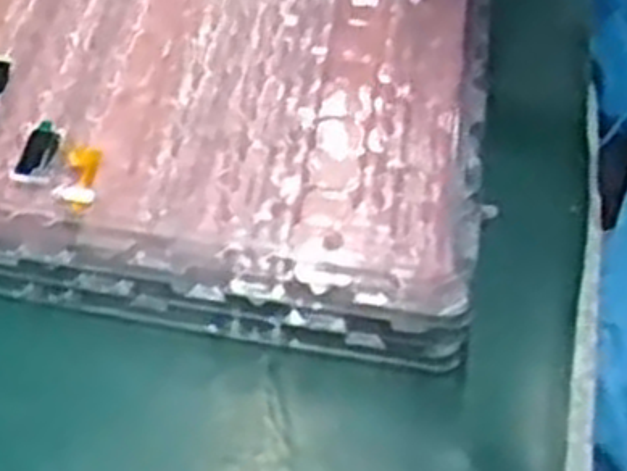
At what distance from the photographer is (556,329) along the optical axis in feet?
1.625

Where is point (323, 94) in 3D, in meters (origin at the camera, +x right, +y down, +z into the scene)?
(0.004, -0.062, 0.546)

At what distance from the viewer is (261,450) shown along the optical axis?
0.462m

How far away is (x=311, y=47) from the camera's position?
574 millimetres

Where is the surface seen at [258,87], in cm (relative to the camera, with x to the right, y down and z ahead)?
(-2.5, -6.6, 55.0)

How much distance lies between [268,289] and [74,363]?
0.082 metres

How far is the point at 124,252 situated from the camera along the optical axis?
469 mm

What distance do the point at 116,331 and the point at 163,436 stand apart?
5.0 centimetres

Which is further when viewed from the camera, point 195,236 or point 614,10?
point 614,10

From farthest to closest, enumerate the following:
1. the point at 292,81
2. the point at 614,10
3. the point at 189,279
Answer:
the point at 614,10, the point at 292,81, the point at 189,279

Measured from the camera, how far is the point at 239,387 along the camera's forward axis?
1.572 feet

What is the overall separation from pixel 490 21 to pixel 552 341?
0.571ft

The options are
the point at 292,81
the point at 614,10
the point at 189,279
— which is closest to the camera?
the point at 189,279

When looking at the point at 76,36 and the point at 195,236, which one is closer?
the point at 195,236

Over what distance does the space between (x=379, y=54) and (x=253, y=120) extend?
0.075 meters

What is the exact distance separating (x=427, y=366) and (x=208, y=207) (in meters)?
0.105

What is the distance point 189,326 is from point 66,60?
0.475 ft

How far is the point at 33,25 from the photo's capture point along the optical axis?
562 millimetres

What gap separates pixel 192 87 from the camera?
545 millimetres

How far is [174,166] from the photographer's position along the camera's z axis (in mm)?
511

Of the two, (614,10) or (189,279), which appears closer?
(189,279)

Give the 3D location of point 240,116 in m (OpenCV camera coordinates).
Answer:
(-0.032, -0.052, 0.534)

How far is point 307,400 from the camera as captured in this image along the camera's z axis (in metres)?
0.477
